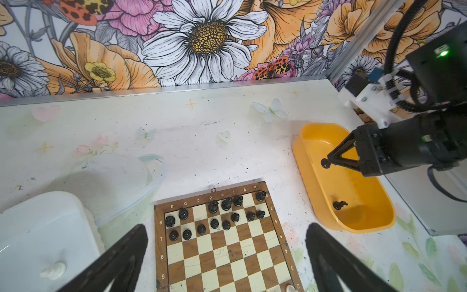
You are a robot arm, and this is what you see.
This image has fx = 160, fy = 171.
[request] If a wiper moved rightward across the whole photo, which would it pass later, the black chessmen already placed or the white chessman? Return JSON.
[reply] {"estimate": "the black chessmen already placed"}
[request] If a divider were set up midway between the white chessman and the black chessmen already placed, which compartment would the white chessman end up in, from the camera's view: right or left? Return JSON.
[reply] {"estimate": "left"}
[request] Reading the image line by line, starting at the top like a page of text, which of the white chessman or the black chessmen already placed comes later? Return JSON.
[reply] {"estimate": "the white chessman"}
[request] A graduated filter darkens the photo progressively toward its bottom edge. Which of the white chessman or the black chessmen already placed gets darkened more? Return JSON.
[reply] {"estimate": "the white chessman"}
